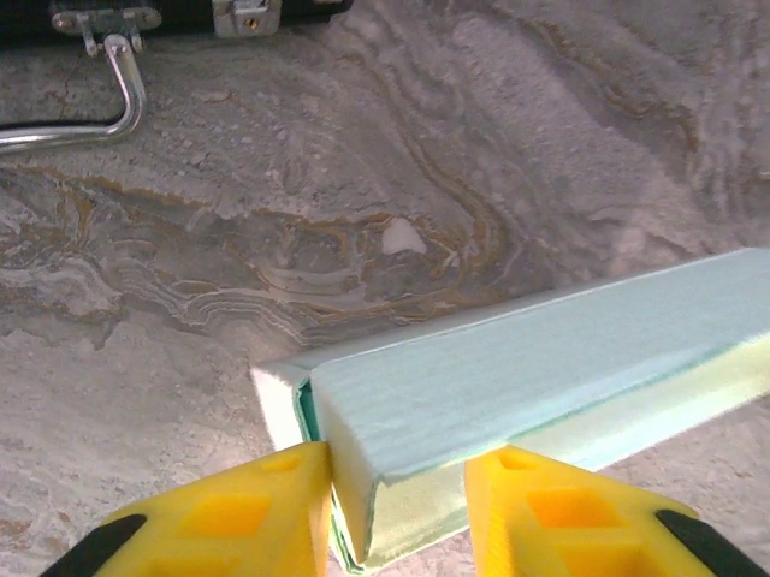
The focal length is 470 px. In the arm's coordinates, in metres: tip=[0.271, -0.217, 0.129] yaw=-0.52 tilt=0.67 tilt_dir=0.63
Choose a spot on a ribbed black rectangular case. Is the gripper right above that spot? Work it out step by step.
Ribbed black rectangular case: pixel (30, 21)
Spot straight below the gripper: (397, 466)
Offset right in the image ≈ -0.107 m
Offset up in the image ≈ 0.139 m
Image right, in the arm's axes = (cos(yaw), sin(yaw)) = (cos(-0.52), sin(-0.52)) = (0.868, -0.497)
Image up, in the arm's axes = (-sin(yaw), cos(yaw)) = (0.497, 0.868)
Move = offset right * image right + offset up * image up = -0.107 * (0.868, -0.497) + 0.139 * (0.497, 0.868) = (-0.024, 0.174) m
Goal = tip + move = (0.271, -0.217) + (-0.024, 0.174) = (0.247, -0.043) m
Length of the move = sqrt((-0.024)^2 + 0.174^2) = 0.176 m
Lined up (within 0.02 m)? 0.176 >= 0.02, so no
